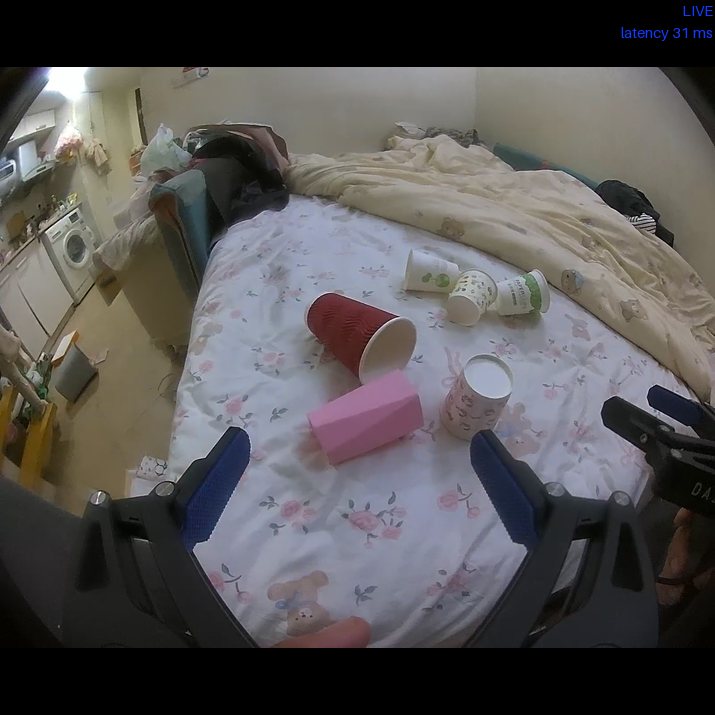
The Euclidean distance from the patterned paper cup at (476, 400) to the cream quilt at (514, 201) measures 775 millimeters.
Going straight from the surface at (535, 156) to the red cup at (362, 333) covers 1468 millimeters.
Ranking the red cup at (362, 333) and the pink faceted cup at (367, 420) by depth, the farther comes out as the red cup.
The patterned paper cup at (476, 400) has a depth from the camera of 229 millimeters.
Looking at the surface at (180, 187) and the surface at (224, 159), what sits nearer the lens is the surface at (180, 187).
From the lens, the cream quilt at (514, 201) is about 664 millimeters away.
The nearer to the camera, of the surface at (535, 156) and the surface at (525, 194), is the surface at (525, 194).
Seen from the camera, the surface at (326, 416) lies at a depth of 234 millimeters.
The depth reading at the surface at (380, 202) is 637 millimeters.
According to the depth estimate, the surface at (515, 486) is 69 millimeters from the camera.
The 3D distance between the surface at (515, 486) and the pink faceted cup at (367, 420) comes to 167 millimeters.
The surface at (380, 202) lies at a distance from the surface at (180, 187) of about 484 millimeters.
